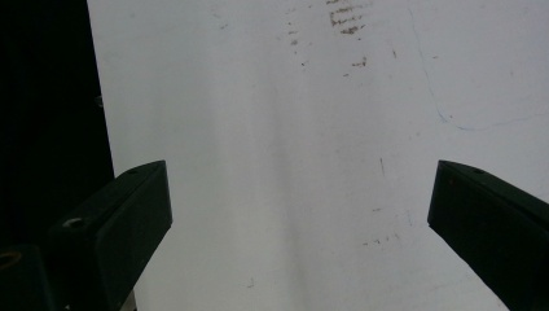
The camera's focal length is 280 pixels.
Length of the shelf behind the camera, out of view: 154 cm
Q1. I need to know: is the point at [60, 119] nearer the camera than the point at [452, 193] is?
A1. No

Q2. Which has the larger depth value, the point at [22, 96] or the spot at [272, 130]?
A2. The point at [22, 96]

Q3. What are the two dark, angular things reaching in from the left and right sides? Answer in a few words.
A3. The gripper's fingers

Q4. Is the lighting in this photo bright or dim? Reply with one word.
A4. Dim

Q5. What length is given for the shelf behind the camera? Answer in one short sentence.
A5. The shelf's length is given as 154 cm.

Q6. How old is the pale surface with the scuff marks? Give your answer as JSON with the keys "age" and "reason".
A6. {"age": null, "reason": "The photo doesn't show how old the surface is."}

